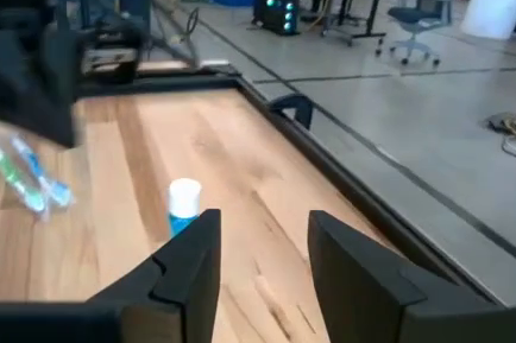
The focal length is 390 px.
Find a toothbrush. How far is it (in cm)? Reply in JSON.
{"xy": [55, 188], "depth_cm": 41.3}
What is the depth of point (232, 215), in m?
0.40
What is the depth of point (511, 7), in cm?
485.2
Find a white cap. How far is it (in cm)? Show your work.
Position in the image: (184, 189)
Endpoints: (184, 178), (184, 217)
Span in the image = 217 - 178 = 39 px
Actual span: about 2.8 cm
Distance from the camera = focal length * actual span / span in the image = 390 * 2.8 / 39 = 28.0 cm
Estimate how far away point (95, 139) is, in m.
0.52
